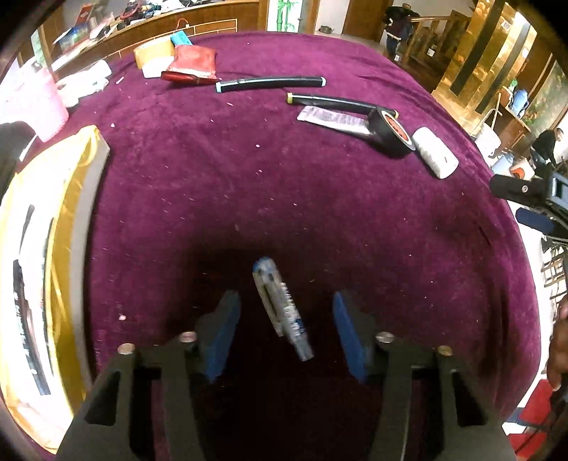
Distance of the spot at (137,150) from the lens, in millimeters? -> 173 millimeters.
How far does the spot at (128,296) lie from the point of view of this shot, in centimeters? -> 12.1 centimeters.
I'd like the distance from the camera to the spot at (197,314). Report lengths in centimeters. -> 12.4 centimeters.
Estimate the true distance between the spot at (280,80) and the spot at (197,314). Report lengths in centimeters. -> 27.8 centimeters.
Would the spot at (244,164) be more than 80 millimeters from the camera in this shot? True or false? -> True.
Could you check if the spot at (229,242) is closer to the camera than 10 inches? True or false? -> True.
